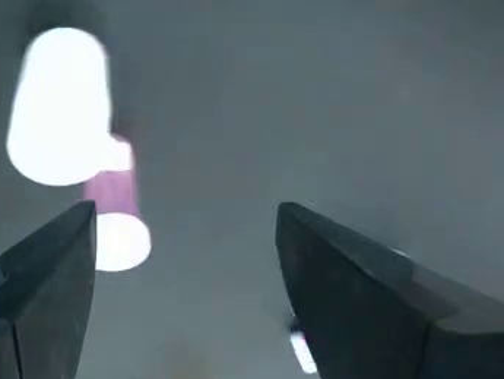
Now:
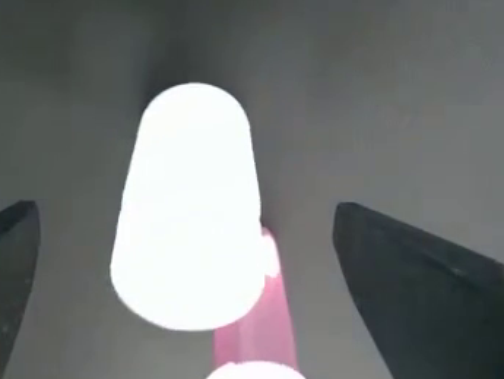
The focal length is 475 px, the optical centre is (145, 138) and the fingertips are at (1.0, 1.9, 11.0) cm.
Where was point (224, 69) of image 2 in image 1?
[86, 15]
